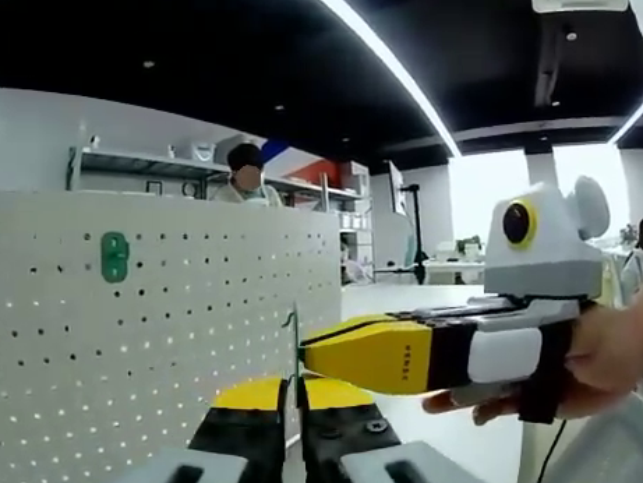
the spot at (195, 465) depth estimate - 4.7 cm
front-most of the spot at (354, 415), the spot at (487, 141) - the spot at (354, 415)
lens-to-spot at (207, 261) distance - 29.7 cm
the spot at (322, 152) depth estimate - 472.5 cm
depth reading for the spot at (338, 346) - 10.6 cm
